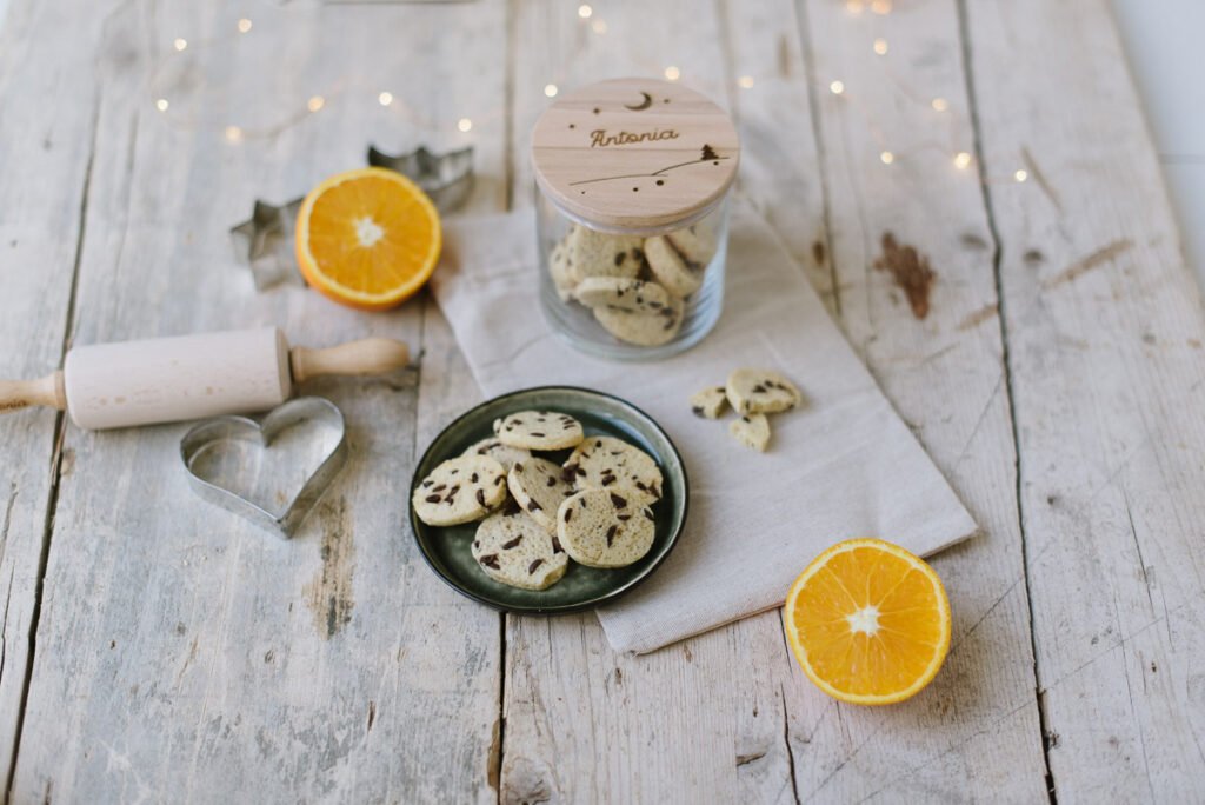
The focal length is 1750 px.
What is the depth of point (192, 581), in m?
0.875
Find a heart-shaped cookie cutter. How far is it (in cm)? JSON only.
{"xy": [265, 440], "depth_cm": 92.0}
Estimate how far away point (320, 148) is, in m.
1.057
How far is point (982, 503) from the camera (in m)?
0.908
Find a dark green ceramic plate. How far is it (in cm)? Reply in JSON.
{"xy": [578, 576], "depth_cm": 86.2}
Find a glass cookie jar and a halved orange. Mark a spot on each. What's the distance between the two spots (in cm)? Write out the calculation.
Glass cookie jar: at (633, 215), depth ~ 86.9 cm
Halved orange: at (867, 621), depth ~ 82.3 cm
Gap in the image plane ~ 22.4 cm
Depth gap = 86.9 - 82.3 = 4.6 cm
Distance = sqrt(gap in the image plane**2 + depth gap**2) = sqrt(22.4**2 + 4.6**2) = 22.9 cm
